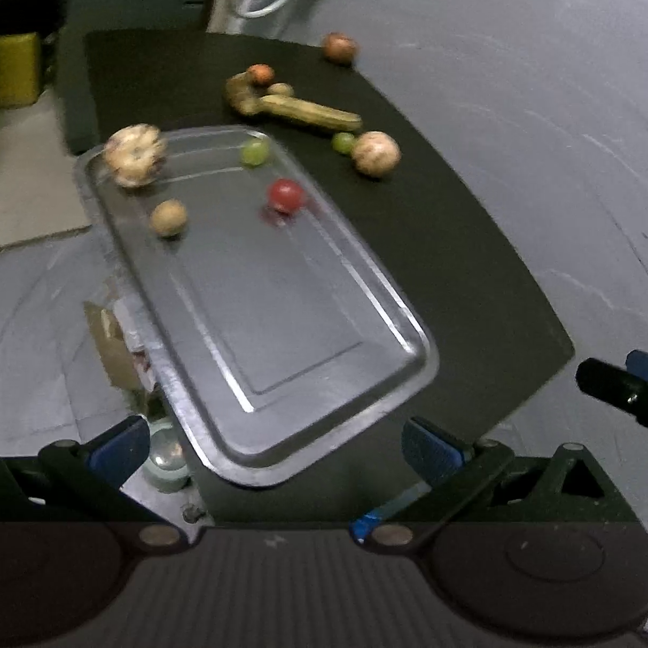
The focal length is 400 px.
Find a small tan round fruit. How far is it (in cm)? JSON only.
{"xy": [169, 217], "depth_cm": 27.4}
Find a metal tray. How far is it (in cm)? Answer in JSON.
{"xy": [279, 337], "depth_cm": 28.1}
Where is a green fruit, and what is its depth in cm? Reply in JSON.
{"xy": [341, 142], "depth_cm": 41.7}
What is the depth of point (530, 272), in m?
0.461
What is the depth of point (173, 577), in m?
0.048
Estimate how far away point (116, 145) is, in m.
0.268
